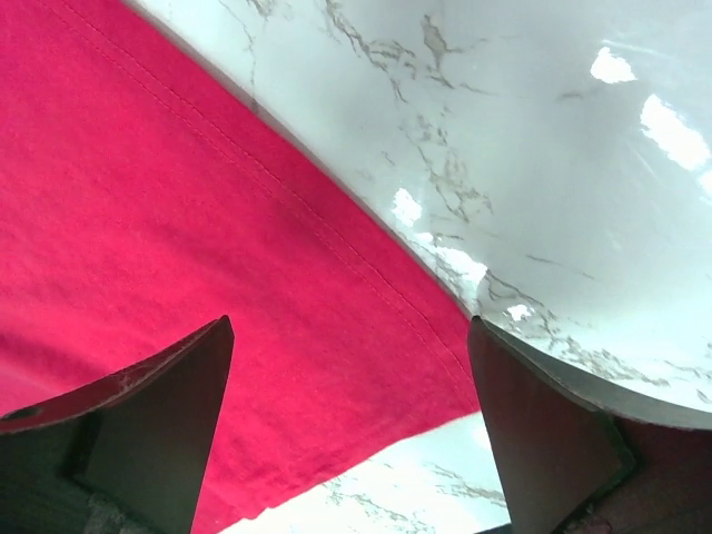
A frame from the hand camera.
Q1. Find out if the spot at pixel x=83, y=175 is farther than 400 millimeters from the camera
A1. nope

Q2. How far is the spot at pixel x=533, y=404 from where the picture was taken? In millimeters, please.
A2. 95 millimeters

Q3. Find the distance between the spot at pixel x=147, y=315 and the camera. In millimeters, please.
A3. 220 millimeters

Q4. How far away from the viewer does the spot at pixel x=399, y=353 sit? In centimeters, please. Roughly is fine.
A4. 18 centimeters

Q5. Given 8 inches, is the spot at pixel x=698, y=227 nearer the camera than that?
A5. yep

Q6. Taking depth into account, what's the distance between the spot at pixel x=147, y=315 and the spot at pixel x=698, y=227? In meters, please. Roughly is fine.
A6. 0.23 meters

